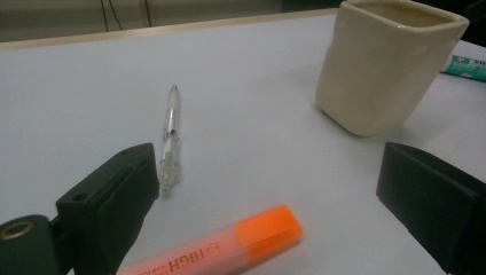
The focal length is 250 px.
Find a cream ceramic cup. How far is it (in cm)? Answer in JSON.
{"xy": [397, 37], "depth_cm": 17.8}
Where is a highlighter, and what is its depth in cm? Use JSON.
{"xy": [235, 248], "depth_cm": 14.6}
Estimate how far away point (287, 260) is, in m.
0.157
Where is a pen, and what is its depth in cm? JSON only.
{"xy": [169, 162], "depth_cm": 19.7}
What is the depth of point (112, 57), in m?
0.340
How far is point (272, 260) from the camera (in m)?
0.156
